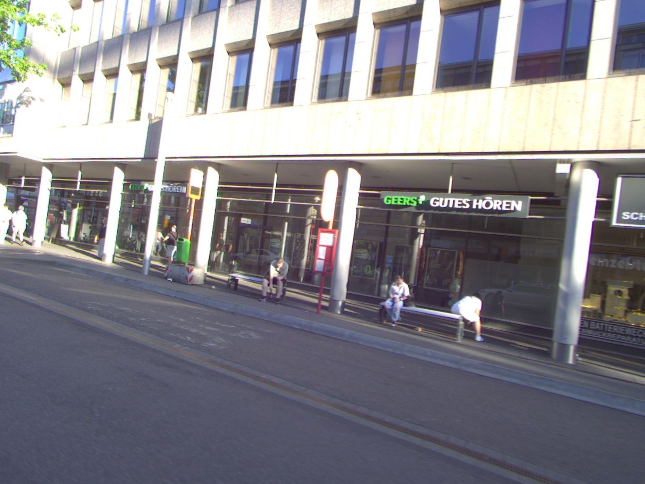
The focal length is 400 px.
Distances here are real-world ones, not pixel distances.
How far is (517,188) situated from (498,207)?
2890 mm

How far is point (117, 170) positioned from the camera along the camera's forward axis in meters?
15.4

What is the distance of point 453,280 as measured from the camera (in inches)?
483

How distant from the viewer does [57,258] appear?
14.9 meters

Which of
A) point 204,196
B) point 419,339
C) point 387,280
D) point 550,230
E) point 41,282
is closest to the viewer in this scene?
point 419,339

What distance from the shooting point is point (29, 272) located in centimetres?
1098

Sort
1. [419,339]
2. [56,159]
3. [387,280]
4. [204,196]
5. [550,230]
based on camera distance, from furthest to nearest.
[56,159] > [204,196] > [387,280] > [550,230] > [419,339]

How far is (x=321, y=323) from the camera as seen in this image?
812 cm

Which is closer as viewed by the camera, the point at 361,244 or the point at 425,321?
the point at 425,321

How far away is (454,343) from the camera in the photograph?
8.39m

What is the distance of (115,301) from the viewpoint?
846 centimetres

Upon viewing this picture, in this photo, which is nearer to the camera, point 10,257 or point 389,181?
point 389,181

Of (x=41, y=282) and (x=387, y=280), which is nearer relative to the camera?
(x=41, y=282)

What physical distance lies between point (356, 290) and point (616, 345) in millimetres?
8124

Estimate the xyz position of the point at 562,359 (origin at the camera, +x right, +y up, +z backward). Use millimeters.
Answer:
(4636, -2192, -7735)

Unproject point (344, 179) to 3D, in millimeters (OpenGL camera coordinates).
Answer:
(699, 1926, -12820)

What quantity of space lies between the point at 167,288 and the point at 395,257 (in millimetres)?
7137

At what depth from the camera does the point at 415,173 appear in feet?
35.7

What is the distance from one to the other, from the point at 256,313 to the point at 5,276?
6.70 meters

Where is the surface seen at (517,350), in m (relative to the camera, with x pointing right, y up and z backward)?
(4.12, -2.21, -8.46)

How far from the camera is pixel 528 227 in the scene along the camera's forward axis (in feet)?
36.8

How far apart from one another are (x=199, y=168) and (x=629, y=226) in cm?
1236

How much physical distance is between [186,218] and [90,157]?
14.9 feet
